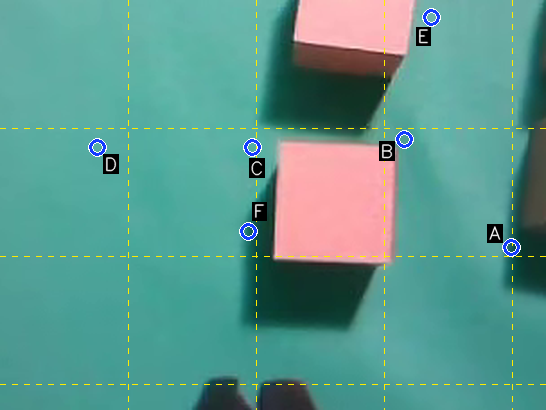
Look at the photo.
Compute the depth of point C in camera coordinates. About 25.7 cm
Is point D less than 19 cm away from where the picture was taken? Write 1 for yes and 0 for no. 0
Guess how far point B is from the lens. About 25.7 cm
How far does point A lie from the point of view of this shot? About 25.4 cm
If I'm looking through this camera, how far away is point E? About 26.0 cm
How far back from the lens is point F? About 25.5 cm
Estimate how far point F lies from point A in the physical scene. About 7.5 cm
